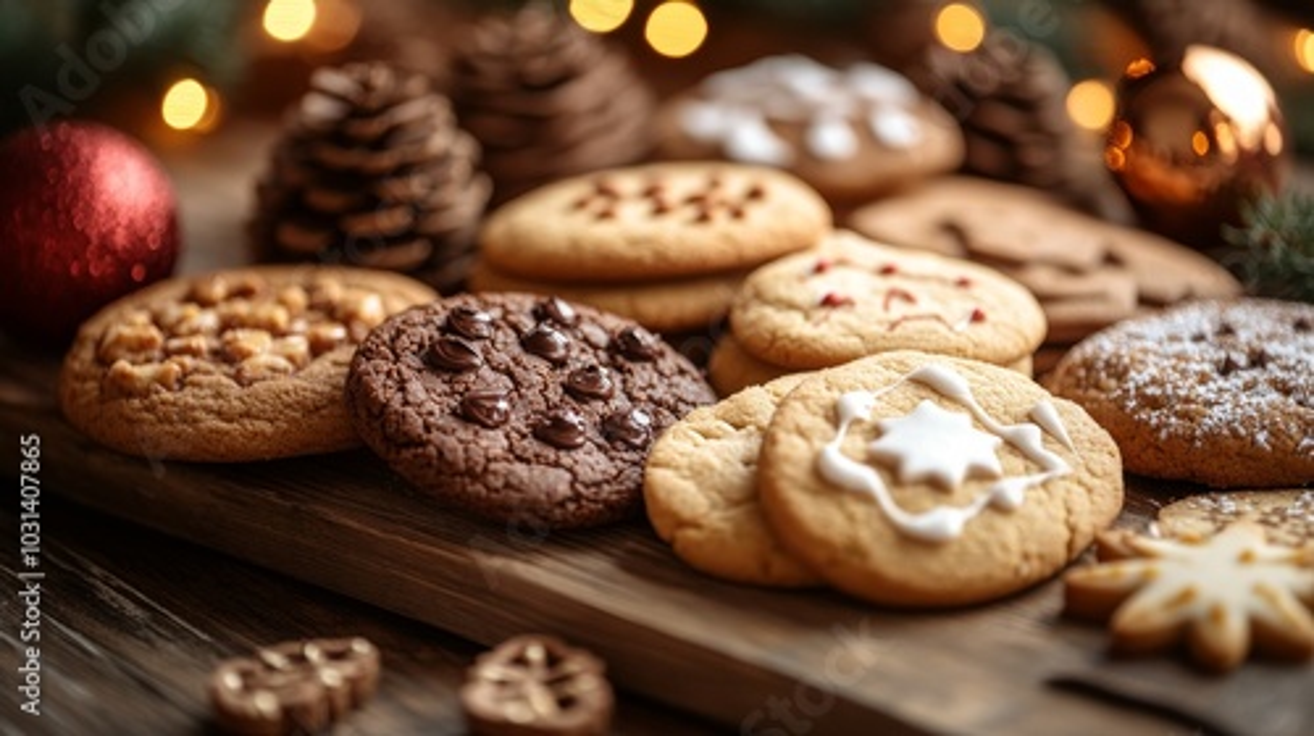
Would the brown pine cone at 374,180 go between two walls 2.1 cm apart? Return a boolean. false
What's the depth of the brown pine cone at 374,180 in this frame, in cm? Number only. 51.6
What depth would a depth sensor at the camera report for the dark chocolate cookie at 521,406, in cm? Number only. 42.2
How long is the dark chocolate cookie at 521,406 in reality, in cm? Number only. 7.0
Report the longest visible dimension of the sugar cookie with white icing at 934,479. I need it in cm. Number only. 6.4
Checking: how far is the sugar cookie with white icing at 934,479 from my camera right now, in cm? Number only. 39.2
